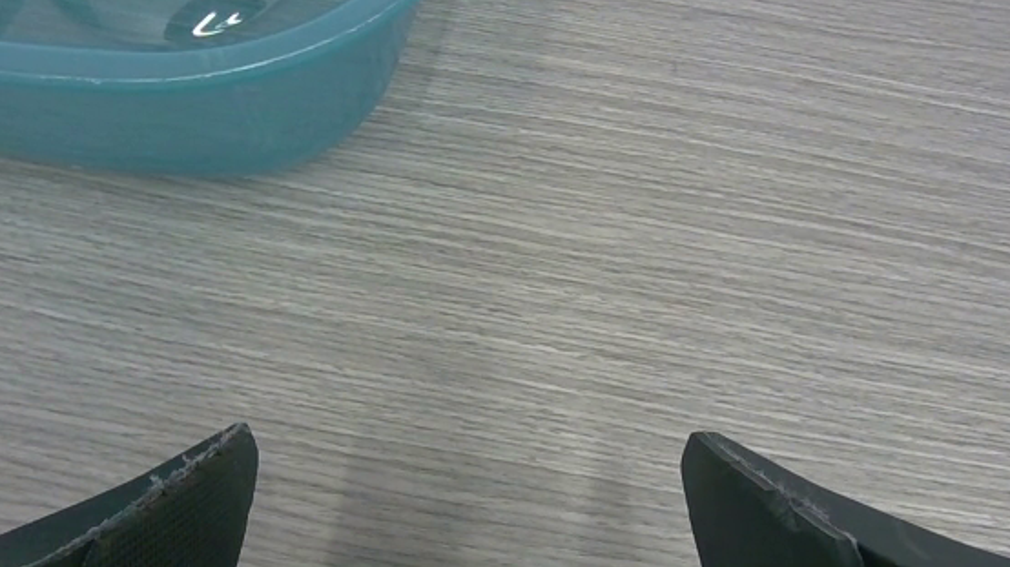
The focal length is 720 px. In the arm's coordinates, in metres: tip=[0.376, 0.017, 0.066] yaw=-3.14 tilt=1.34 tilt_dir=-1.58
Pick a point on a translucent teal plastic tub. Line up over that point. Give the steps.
Translucent teal plastic tub: at (15, 59)
Where the gripper would land: (474, 515)
Gap right in the picture ≈ -0.103 m
Gap up in the picture ≈ 0.080 m
Picture right, in the arm's axes = (cos(yaw), sin(yaw)) = (cos(-3.14), sin(-3.14)) = (-1.000, -0.002)
Picture up, in the arm's axes = (-sin(yaw), cos(yaw)) = (0.002, -1.000)
Move = gap right × picture right + gap up × picture up = -0.103 × (-1.000, -0.002) + 0.080 × (0.002, -1.000) = (0.103, -0.080) m
Target = tip + move = (0.376, 0.017) + (0.103, -0.080) = (0.479, -0.063) m
Distance to move = √(0.103² + (-0.080)²) = 0.130 m
Lined up already (within 0.02 m)? 0.130 ≥ 0.02, so no
